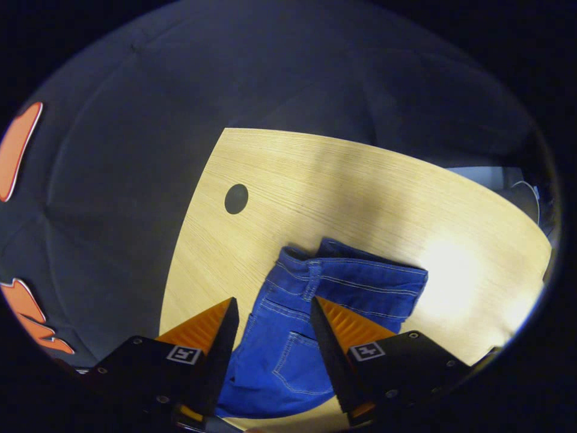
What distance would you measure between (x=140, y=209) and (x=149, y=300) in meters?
0.280

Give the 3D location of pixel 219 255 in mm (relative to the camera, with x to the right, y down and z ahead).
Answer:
(-121, 79, 315)

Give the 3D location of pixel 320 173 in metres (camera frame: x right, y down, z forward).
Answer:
(0.044, -0.065, 0.251)

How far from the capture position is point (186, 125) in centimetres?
30.2

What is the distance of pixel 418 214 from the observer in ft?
0.594

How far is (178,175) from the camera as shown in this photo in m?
0.339

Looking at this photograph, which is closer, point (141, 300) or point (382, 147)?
point (141, 300)

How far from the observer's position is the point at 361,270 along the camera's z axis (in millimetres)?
179

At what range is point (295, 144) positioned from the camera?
0.930 ft

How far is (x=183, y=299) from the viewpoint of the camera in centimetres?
35.3

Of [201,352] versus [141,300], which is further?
[141,300]

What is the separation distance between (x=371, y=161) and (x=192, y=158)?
1.119ft

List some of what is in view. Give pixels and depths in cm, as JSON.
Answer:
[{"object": "jeans", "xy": [293, 325], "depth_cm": 21.1}, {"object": "table", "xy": [351, 186], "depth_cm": 22.7}]

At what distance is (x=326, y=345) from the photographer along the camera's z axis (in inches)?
3.42

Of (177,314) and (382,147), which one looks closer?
(177,314)

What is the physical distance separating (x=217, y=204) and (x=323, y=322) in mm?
302

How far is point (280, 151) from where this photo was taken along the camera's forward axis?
0.294 m

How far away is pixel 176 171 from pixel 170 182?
27mm
